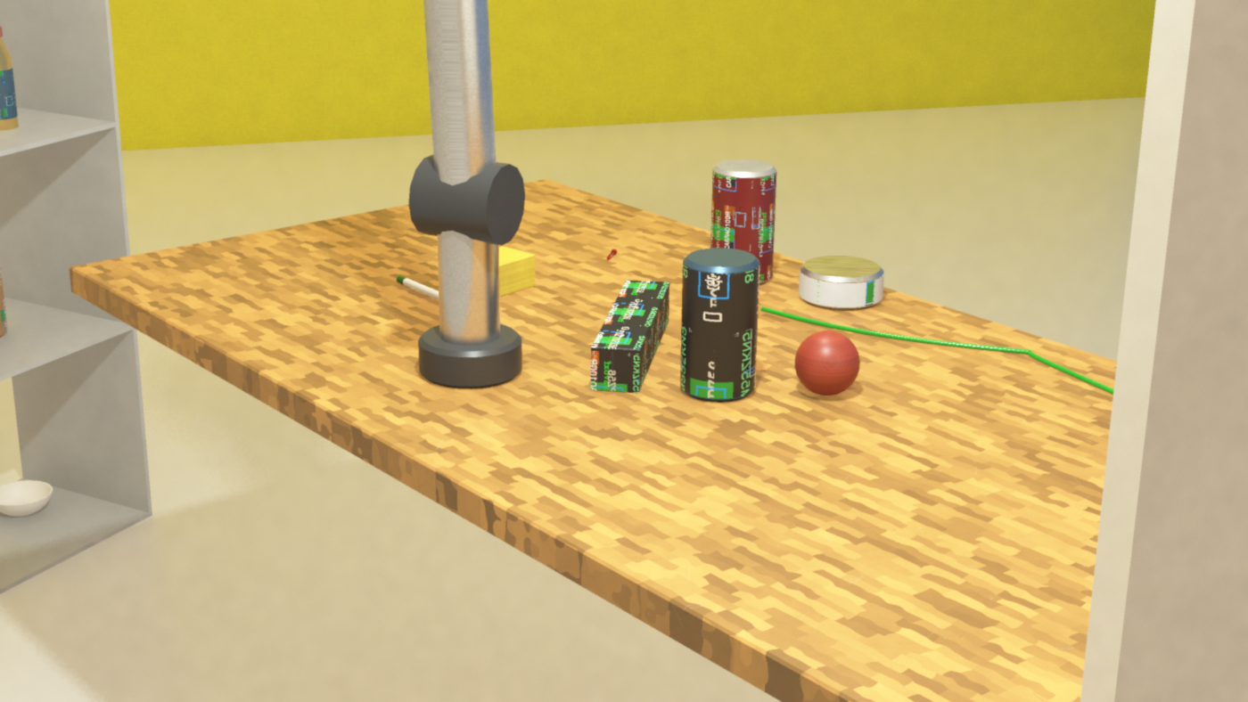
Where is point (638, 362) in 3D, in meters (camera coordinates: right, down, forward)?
(0.013, 0.010, 1.557)

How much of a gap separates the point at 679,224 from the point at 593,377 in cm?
56.0

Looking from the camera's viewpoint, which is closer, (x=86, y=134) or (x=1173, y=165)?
(x=1173, y=165)

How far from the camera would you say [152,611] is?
2.48 meters

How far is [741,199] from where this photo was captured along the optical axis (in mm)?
1828

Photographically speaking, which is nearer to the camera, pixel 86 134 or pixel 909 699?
pixel 909 699

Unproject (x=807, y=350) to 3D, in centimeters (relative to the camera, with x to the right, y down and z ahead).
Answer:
(15.8, 0.0, 154.4)

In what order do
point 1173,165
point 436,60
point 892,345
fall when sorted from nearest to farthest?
point 1173,165 < point 436,60 < point 892,345

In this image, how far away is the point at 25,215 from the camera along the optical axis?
2.71 metres

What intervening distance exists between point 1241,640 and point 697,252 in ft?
2.21

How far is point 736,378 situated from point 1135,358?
2.293 feet

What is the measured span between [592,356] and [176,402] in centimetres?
184.8

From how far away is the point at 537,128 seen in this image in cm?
540.7

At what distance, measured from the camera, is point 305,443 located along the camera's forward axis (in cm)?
305.9

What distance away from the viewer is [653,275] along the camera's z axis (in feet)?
6.23

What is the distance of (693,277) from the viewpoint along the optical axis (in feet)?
4.98

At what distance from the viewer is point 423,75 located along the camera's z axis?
5.26 meters
